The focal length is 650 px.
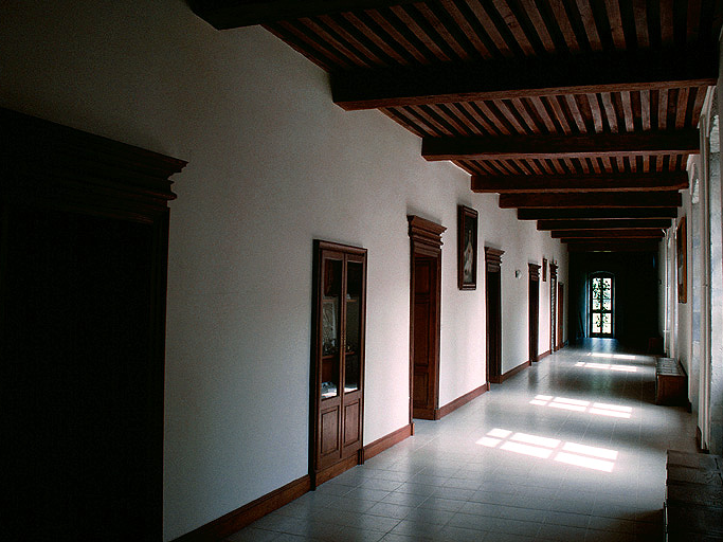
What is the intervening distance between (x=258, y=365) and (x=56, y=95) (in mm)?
2406

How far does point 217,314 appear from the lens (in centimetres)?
439

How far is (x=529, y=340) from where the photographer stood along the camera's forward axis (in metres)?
16.4

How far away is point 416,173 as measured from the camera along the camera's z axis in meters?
8.14

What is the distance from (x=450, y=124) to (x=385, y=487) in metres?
4.17

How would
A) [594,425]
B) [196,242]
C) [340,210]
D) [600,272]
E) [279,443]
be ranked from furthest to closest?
[600,272] > [594,425] > [340,210] > [279,443] > [196,242]

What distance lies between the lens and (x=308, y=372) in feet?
18.4

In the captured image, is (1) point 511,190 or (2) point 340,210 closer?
(2) point 340,210

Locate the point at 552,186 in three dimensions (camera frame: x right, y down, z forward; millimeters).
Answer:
(3100, -1369, 10594)

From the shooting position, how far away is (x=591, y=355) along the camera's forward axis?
1958 cm

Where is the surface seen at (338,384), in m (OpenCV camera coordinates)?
(-0.22, 1.06, 6.05)

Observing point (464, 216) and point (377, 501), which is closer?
point (377, 501)

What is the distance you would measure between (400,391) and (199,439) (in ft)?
12.4

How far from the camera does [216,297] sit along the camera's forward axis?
4.37m

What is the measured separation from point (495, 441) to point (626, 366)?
33.7 feet

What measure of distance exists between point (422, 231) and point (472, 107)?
1857 millimetres

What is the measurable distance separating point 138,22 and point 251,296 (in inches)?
77.5

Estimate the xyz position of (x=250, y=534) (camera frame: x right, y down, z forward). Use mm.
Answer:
(-779, 1845, 4572)

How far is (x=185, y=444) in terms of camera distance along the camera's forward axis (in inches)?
163

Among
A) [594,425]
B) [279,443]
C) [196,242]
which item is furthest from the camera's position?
[594,425]

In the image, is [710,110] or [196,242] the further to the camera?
[710,110]

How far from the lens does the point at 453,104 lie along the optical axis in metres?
6.84

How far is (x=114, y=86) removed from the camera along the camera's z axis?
3.57m
